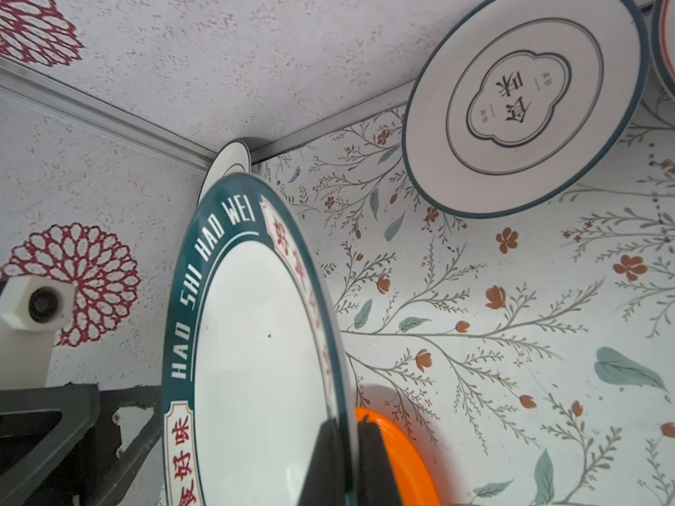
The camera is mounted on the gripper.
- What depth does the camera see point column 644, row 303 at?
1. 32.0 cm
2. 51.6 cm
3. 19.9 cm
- 3
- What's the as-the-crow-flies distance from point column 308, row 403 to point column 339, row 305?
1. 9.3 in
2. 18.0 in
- 1
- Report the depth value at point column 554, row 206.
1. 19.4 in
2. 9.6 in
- 2
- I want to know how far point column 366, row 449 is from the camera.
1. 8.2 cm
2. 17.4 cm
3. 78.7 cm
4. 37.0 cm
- 1
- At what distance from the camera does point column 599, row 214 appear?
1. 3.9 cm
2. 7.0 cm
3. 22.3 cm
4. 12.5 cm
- 3
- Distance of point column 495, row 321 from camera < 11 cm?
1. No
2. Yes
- 1
